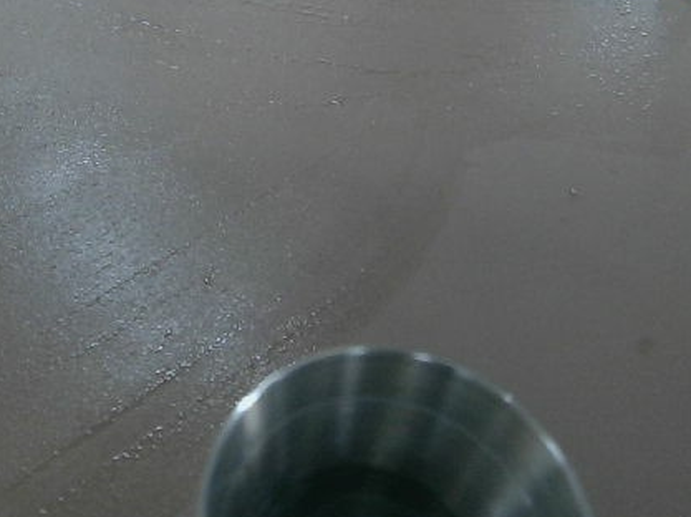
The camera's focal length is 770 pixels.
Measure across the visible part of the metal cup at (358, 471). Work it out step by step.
Real span ≈ 8.5 cm
Edges: (207, 471), (572, 471)
Span in the image = 572 - 207 = 365 px
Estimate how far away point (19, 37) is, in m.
0.36
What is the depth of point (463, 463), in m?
0.20
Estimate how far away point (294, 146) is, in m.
0.33
